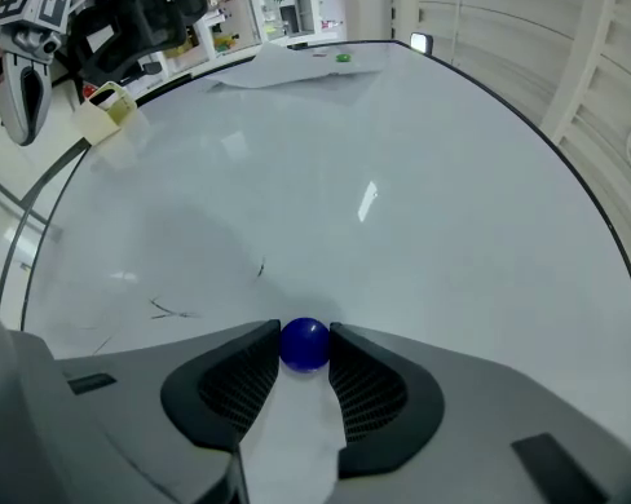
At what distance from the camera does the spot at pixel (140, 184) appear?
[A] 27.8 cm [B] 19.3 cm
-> B
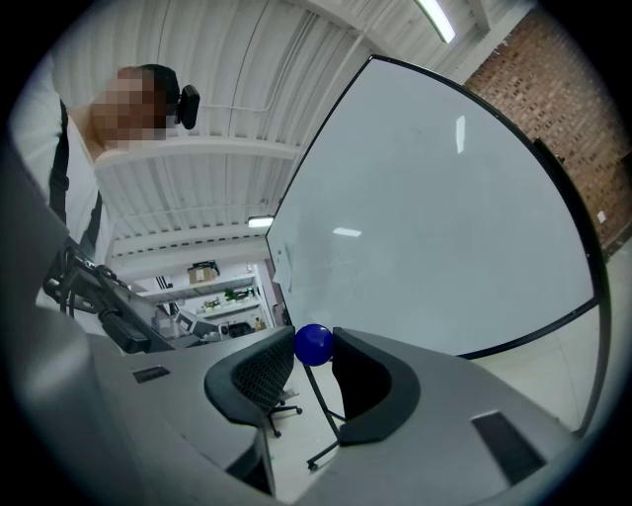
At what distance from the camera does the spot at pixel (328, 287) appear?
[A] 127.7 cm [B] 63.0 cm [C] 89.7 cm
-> B
